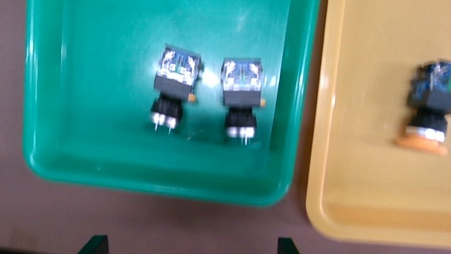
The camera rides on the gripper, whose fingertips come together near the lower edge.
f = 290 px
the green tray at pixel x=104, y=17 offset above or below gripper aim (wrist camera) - Up by 6.4 inches
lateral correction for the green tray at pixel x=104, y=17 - Left by 3.6 inches
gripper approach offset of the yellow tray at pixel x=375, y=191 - 4.8 inches
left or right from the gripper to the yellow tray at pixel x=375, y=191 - Right
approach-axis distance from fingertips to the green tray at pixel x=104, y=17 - 5.0 inches
